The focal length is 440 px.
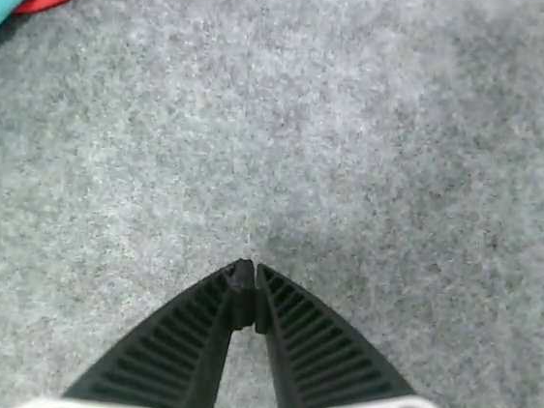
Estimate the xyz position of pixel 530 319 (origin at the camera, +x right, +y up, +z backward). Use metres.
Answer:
(0.080, -0.036, -0.133)

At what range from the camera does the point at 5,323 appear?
141mm

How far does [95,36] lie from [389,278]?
0.414ft

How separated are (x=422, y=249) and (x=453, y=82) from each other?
0.183ft

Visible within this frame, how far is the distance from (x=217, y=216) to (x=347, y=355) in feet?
0.219

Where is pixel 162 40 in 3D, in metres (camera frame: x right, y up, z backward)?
(-0.037, 0.055, -0.148)

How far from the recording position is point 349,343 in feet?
0.307

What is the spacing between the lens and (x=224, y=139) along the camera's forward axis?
0.471 ft

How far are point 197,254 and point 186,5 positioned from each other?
84 millimetres

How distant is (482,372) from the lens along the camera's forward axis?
0.132 metres

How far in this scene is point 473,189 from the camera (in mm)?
138

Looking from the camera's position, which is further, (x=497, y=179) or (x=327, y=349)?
(x=497, y=179)

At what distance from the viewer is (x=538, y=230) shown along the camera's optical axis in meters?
0.136

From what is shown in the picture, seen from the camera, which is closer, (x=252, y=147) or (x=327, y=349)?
(x=327, y=349)

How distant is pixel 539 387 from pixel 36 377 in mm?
155

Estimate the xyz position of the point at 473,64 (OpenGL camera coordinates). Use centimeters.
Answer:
(6.6, 4.6, -14.2)

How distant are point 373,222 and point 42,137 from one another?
4.41 inches

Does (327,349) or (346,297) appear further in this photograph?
(346,297)

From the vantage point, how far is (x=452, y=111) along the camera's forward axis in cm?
14.1

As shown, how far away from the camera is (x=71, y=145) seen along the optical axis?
0.146m

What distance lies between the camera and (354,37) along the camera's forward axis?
14.5 cm
